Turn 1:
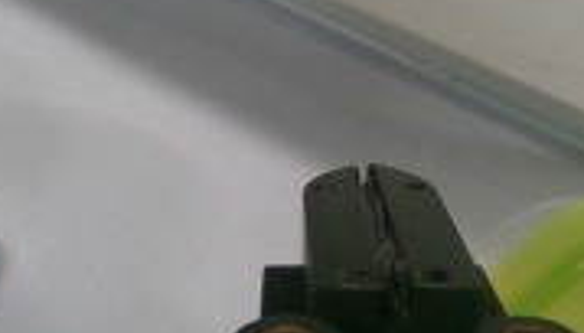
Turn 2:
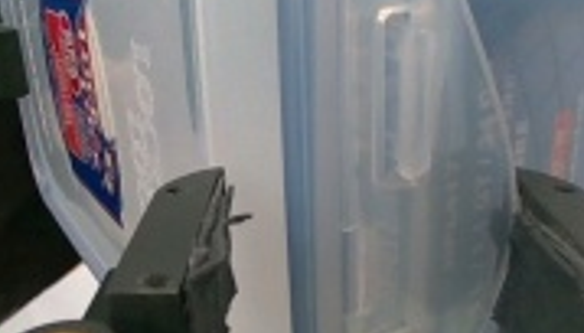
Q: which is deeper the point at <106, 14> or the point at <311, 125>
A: the point at <106, 14>
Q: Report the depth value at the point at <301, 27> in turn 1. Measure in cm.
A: 21.6 cm
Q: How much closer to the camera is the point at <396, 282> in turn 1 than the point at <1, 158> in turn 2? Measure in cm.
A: 115.4 cm
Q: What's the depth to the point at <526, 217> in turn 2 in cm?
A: 9.2 cm
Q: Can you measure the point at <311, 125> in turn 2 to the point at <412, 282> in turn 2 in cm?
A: 2.7 cm
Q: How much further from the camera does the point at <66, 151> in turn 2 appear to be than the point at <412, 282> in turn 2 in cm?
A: 12.8 cm
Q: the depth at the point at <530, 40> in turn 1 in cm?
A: 18.8 cm
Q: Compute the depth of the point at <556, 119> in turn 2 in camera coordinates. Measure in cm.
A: 11.3 cm
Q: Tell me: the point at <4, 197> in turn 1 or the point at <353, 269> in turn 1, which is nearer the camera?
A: the point at <353, 269> in turn 1
